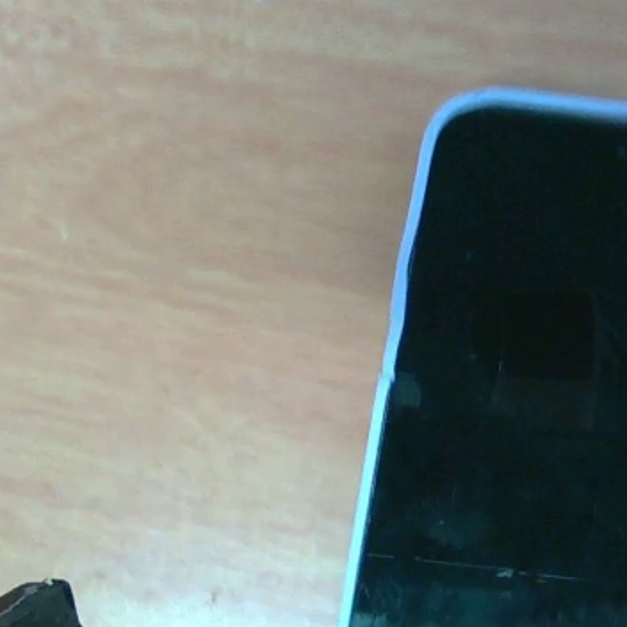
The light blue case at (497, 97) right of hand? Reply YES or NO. YES.
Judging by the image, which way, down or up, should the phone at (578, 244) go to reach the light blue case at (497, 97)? Up.
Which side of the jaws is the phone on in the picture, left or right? Right.
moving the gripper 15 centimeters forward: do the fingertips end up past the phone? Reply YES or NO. YES.
